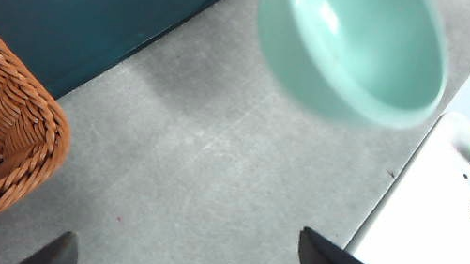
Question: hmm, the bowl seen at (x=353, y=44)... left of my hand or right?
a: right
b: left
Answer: a

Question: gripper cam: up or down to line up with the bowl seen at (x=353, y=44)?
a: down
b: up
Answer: b

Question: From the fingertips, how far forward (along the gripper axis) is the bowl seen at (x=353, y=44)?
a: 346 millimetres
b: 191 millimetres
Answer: b

